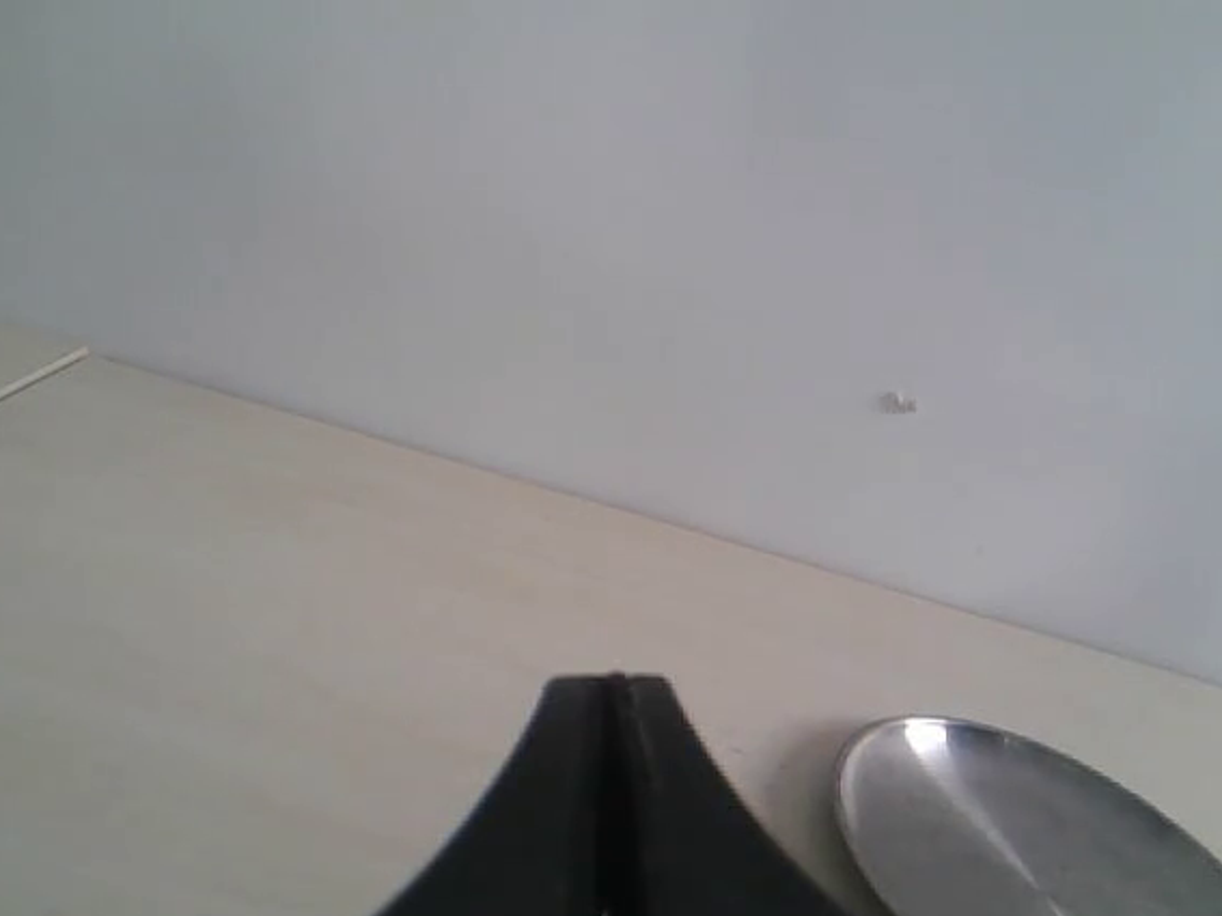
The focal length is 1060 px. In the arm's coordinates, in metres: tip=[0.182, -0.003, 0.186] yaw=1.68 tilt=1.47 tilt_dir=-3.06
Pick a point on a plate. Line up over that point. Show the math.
Plate: pixel (1061, 895)
Spot straight below the gripper: below the image
Offset right in the image ≈ 0.266 m
Offset up in the image ≈ 0.239 m
Image right, in the arm's axes = (cos(yaw), sin(yaw)) = (cos(1.68), sin(1.68)) = (-0.109, 0.994)
Image up, in the arm's axes = (-sin(yaw), cos(yaw)) = (-0.994, -0.109)
Move = offset right * image right + offset up * image up = 0.266 * (-0.109, 0.994) + 0.239 * (-0.994, -0.109) = (-0.267, 0.238) m
Target = tip + move = (0.182, -0.003) + (-0.267, 0.238) = (-0.085, 0.235) m
Distance to move = sqrt((-0.267)^2 + 0.238^2) = 0.358 m
Lined up before the move (within 0.02 m)? 0.358 >= 0.02, so no
